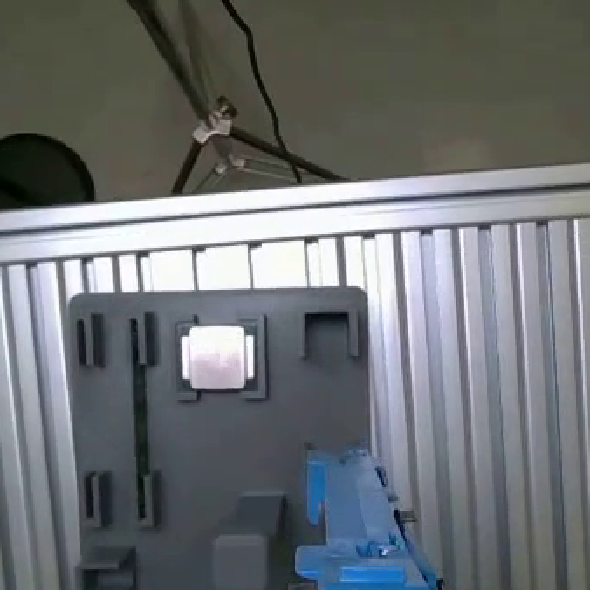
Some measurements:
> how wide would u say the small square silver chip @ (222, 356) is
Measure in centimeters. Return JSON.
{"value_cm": 4.3}
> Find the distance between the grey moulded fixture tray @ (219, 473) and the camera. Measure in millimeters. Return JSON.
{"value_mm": 476}
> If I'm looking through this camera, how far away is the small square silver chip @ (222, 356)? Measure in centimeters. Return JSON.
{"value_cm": 45.9}
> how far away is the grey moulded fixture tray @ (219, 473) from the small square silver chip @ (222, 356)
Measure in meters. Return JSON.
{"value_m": 0.081}
